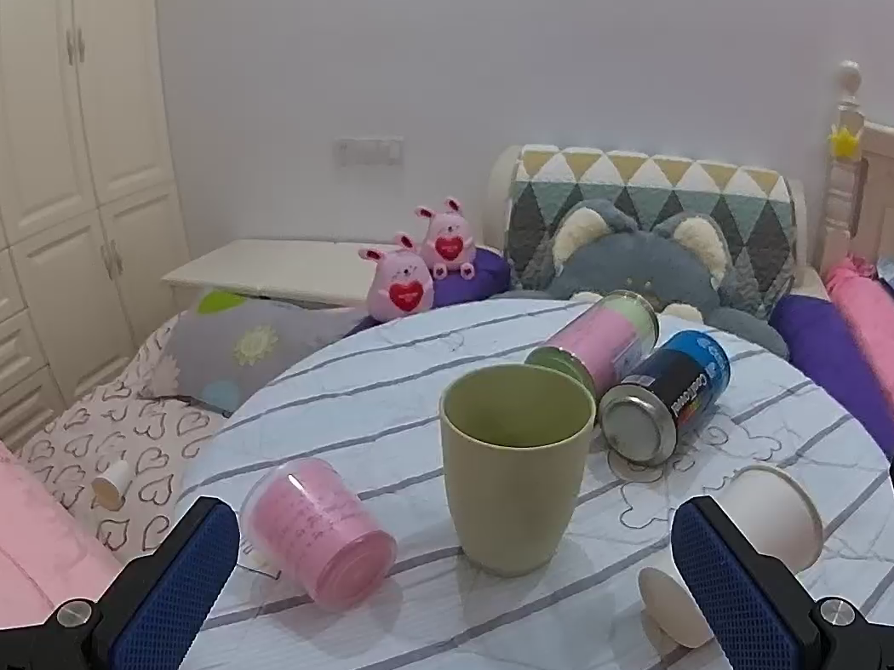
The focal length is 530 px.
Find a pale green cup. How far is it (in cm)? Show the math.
Pixel: (512, 426)
Edges: (517, 364), (517, 575)
Apparent size = 575 - 364 = 211 px
True size: about 11.9 cm
Distance = focal length * true size / apparent size = 530 * 11.9 / 211 = 29.9 cm
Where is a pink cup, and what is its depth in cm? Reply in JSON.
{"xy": [300, 510], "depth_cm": 25.8}
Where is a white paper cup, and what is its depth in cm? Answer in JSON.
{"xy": [772, 510], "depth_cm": 22.0}
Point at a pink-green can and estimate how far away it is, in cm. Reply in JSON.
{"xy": [612, 337], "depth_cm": 40.4}
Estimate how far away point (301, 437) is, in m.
0.40
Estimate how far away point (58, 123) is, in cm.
129.0
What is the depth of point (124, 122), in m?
1.55
